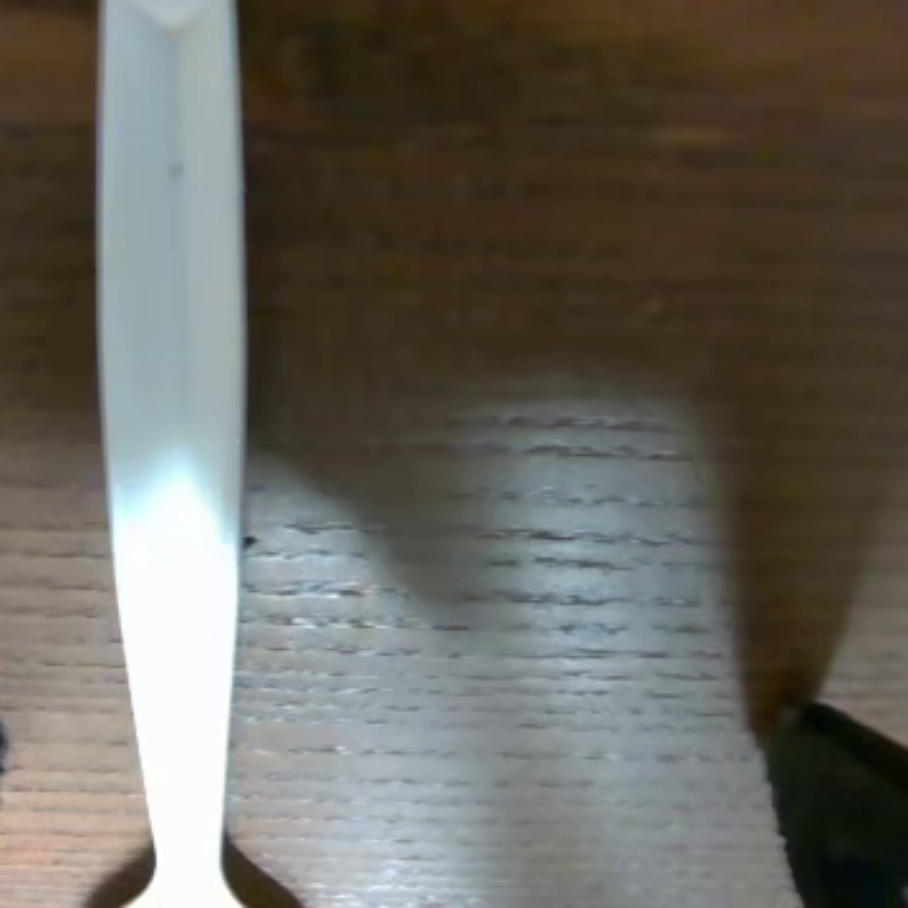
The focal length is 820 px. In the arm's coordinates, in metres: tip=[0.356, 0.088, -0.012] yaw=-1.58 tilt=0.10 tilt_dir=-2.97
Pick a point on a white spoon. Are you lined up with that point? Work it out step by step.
White spoon: pixel (170, 109)
Spot straight below the gripper: (364, 739)
Gap right in the image ≈ -0.014 m
Gap up in the image ≈ 0.069 m
Image right, in the arm's axes = (cos(yaw), sin(yaw)) = (cos(-1.58), sin(-1.58)) = (-0.009, -1.000)
Image up, in the arm's axes = (-sin(yaw), cos(yaw)) = (1.000, -0.009)
Move = gap right × image right + gap up × image up = -0.014 × (-0.009, -1.000) + 0.069 × (1.000, -0.009) = (0.069, 0.013) m
New position = tip + move = (0.356, 0.088) + (0.069, 0.013) = (0.425, 0.101) m
Length of the move = √(0.069² + 0.013²) = 0.070 m
Lined up (within 0.02 m)? 0.070 ≥ 0.02, so no
